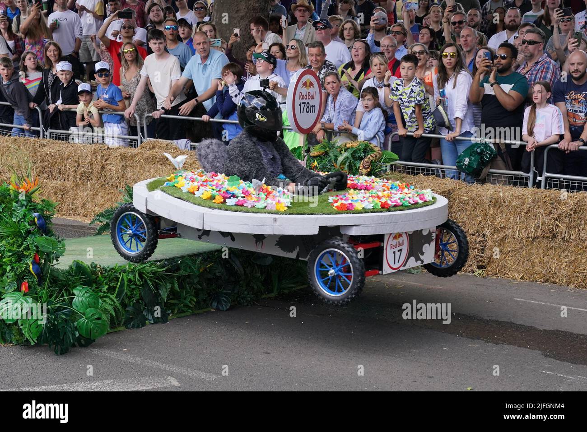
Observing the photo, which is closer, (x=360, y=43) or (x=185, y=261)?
(x=185, y=261)

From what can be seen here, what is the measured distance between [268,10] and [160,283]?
27.2 feet

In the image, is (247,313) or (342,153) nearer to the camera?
(247,313)

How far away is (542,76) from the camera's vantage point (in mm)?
10336

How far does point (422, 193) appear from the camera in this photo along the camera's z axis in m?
7.30

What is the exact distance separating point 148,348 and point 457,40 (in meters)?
7.69

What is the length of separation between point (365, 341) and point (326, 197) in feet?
4.48

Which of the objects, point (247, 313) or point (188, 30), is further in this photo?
point (188, 30)

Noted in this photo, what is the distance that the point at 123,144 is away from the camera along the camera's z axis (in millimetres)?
13492

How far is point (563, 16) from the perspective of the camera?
1118 cm

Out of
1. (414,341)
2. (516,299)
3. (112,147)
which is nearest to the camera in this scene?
(414,341)

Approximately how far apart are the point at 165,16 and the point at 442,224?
9.96 m

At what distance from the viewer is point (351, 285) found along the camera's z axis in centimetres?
626

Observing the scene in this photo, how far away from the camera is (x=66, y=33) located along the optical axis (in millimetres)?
16219

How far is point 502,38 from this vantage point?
12281 mm

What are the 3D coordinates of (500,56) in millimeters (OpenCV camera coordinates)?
(2743, -2113, 10281)

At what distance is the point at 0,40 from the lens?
16797 mm

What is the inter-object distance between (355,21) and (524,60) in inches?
134

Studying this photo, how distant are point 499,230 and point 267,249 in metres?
3.59

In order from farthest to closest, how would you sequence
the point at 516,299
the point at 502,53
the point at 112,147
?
1. the point at 112,147
2. the point at 502,53
3. the point at 516,299

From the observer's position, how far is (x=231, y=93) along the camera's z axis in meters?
11.9

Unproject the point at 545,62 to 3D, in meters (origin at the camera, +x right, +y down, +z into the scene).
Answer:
(3.36, -2.04, 10.36)

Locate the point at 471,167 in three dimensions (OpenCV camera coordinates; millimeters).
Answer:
(2226, -605, 9742)
